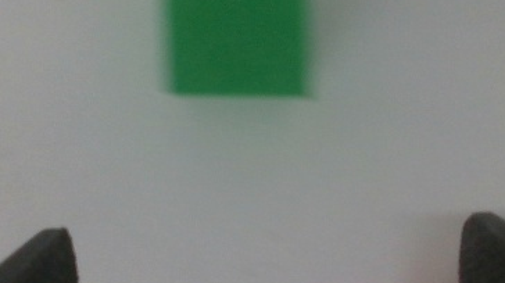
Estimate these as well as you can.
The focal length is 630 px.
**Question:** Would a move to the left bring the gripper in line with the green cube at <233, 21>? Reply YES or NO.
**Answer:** YES

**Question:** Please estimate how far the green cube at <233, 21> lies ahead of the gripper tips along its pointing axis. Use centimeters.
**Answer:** 10.9 cm

